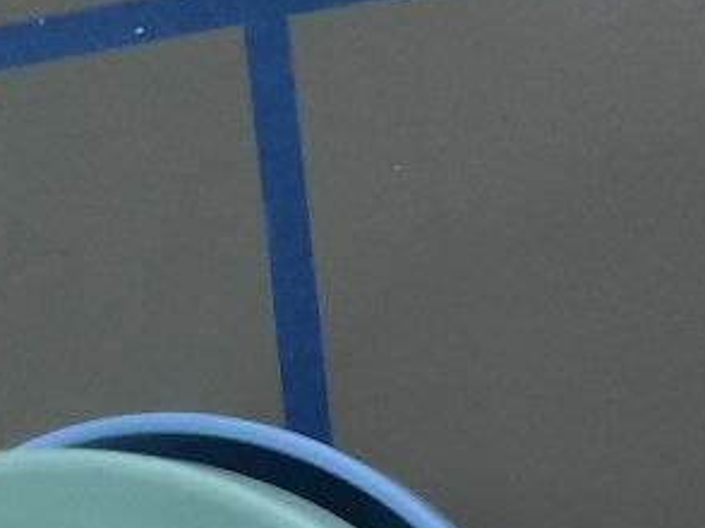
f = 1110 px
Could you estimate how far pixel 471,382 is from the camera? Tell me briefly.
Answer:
Looking through the camera, pixel 471,382 is about 22.2 centimetres away.
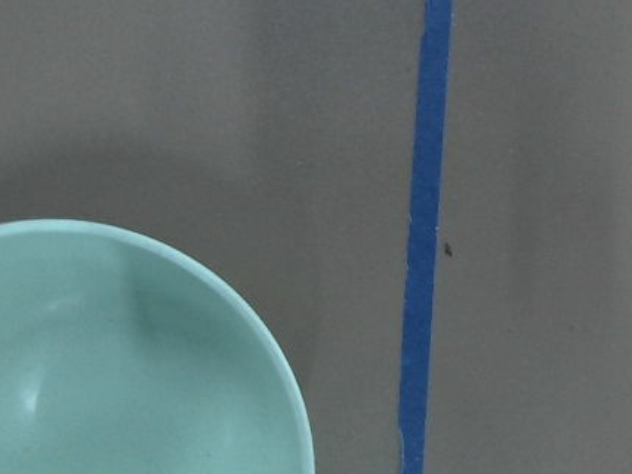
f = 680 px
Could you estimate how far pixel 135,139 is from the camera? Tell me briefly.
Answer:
Looking through the camera, pixel 135,139 is about 23.2 centimetres away.
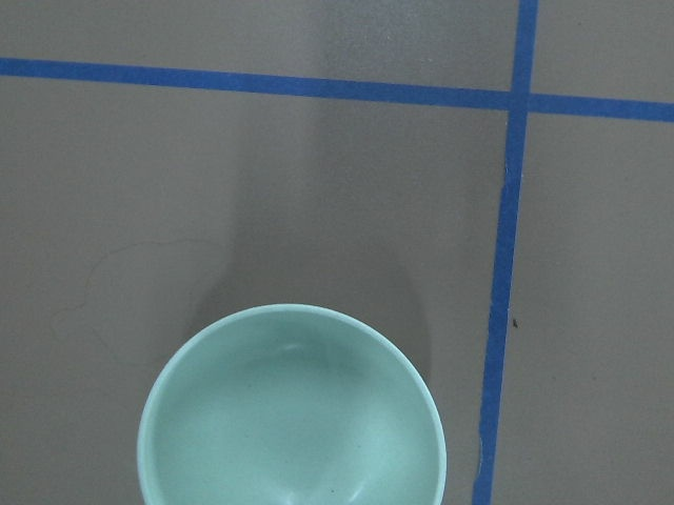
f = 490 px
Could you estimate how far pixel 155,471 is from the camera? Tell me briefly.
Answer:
Looking through the camera, pixel 155,471 is about 21.7 centimetres away.
